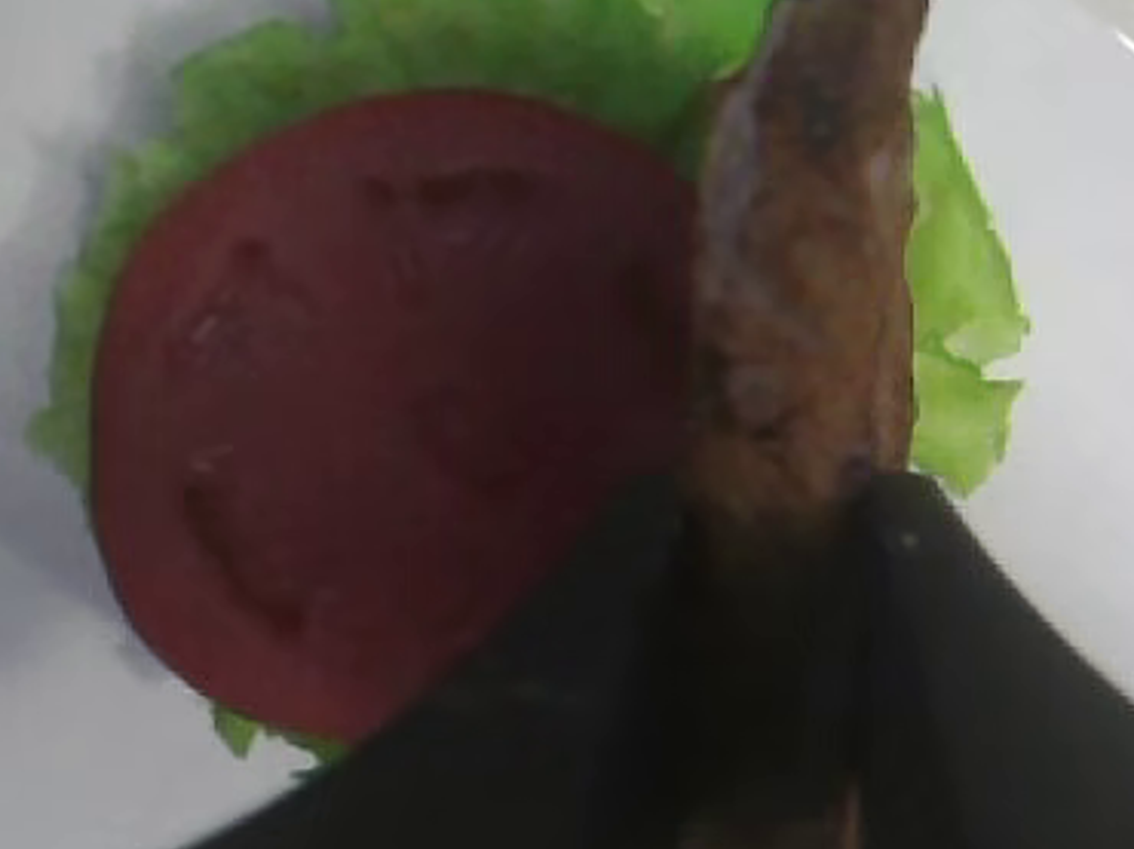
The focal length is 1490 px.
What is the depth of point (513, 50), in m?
0.184
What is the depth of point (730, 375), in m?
0.110
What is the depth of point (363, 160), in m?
0.175
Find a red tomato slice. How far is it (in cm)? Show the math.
Position in the image: (393, 344)
Endpoints: (126, 611), (627, 142)
Apparent size = √((627 - 126)² + (611 - 142)²) = 686 px
Real size ≈ 7.8 cm
Depth = focal length · real size / apparent size = 1490 · 7.8 / 686 = 16.9 cm
